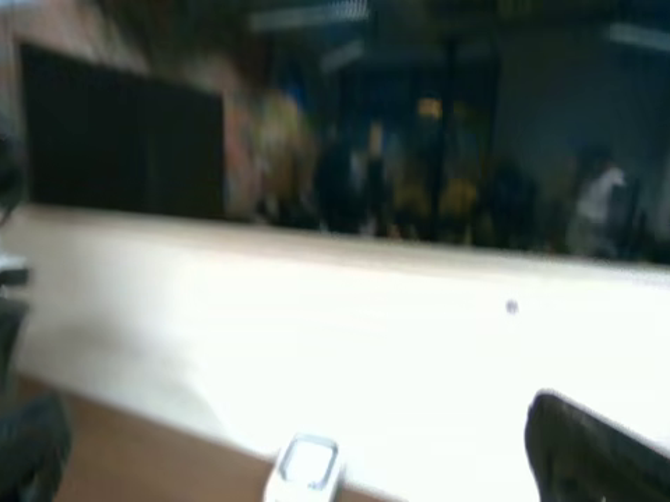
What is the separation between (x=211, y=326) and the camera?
2.565 feet

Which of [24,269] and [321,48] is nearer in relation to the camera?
[24,269]

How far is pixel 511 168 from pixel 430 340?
1.280ft

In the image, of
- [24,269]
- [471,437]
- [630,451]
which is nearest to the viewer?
[630,451]

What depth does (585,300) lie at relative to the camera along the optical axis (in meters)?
0.581

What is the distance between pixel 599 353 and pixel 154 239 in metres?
0.710

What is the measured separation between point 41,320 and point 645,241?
118.6cm

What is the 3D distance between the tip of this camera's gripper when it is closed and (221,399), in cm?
76.0

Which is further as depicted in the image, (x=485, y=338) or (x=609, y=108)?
(x=609, y=108)

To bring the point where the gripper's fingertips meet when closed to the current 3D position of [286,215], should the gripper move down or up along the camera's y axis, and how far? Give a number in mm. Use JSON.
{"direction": "up", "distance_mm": 108}

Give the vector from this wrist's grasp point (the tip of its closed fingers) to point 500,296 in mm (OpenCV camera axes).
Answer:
(223, 25, 519)

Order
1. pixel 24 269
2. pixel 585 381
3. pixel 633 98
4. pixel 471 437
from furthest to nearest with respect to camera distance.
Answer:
1. pixel 633 98
2. pixel 471 437
3. pixel 585 381
4. pixel 24 269

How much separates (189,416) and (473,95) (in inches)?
31.29

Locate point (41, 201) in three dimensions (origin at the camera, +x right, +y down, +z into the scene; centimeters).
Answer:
(-61.5, -10.4, 89.0)

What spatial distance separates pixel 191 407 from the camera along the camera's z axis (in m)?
0.819

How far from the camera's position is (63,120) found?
2.891ft

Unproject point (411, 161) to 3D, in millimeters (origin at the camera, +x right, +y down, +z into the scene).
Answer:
(146, -176, 900)

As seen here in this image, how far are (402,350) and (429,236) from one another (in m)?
0.309

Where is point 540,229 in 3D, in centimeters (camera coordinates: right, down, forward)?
(36.7, -3.9, 84.9)

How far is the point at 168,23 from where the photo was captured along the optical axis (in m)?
0.884

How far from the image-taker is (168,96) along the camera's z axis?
90.9 cm

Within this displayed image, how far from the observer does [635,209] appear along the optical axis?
2.608ft

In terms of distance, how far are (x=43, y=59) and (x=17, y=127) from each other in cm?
14.9

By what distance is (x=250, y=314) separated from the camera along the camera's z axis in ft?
2.462

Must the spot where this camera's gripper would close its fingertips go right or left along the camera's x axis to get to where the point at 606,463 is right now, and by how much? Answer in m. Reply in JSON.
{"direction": "right", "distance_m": 0.051}

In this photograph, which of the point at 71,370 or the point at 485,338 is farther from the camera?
the point at 71,370

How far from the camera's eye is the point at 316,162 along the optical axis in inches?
36.56
